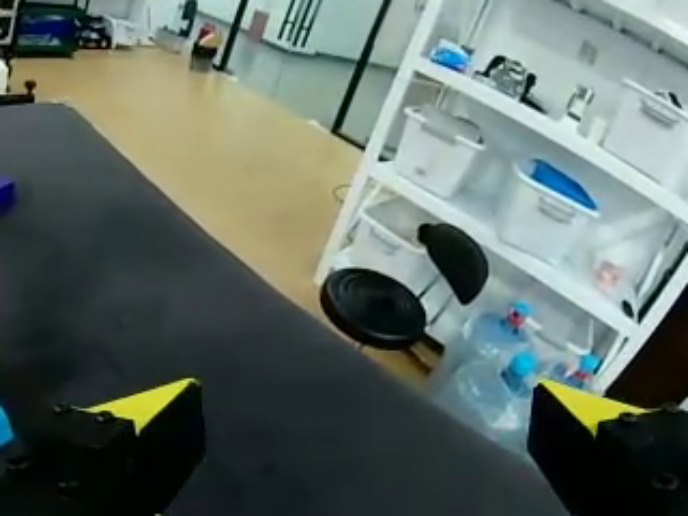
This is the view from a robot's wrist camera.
[request] Please compare the spot at pixel (x=411, y=403) and the spot at pixel (x=631, y=181) and say which is nearer to the camera.
[reply] The spot at pixel (x=411, y=403)
[request] Please compare the spot at pixel (x=222, y=373) and the spot at pixel (x=233, y=16) and say which is nearer to the camera.
[reply] The spot at pixel (x=222, y=373)
[request] Please compare the spot at pixel (x=248, y=127) and the spot at pixel (x=216, y=162) and say which is nearer to the camera.
[reply] The spot at pixel (x=216, y=162)
[request] What distance is the spot at pixel (x=235, y=461) from the camera at?
[reply] 31.7cm
[request] Can you estimate how far the spot at pixel (x=631, y=181) is from the spot at pixel (x=235, y=461)?
[reply] 130.4cm
